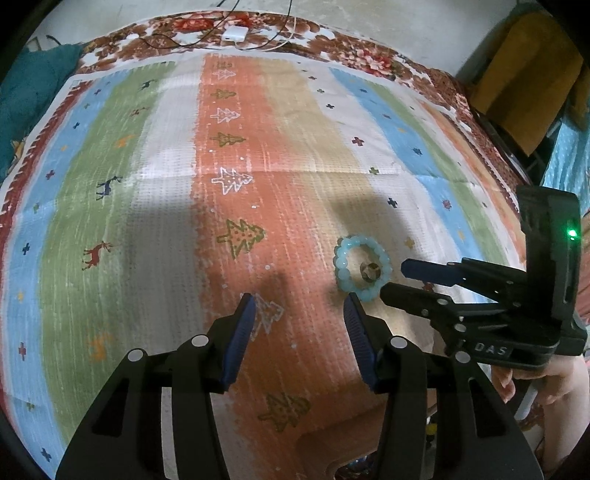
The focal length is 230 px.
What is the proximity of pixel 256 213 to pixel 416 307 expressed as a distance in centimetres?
16.0

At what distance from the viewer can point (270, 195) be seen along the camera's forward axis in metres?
0.228

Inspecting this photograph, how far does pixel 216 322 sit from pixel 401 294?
0.122 metres

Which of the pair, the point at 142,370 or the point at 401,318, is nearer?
the point at 142,370

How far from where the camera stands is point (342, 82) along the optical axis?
44.5cm

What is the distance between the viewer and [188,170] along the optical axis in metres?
0.214

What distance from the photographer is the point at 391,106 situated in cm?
46.4

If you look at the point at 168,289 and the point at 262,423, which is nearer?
the point at 262,423

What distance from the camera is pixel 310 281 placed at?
19.7cm

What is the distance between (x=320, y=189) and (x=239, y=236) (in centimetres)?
10.9

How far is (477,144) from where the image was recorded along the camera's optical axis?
65.0 cm

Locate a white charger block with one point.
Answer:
[233, 34]

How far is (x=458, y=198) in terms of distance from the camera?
35.4 centimetres

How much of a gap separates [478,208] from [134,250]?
575 mm

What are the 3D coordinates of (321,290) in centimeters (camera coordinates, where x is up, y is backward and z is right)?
(-4.1, -19.6, 2.0)

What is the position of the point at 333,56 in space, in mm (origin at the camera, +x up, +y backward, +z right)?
(596, -532, 111)

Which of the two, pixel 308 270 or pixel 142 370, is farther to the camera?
pixel 308 270

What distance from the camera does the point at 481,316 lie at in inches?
4.01
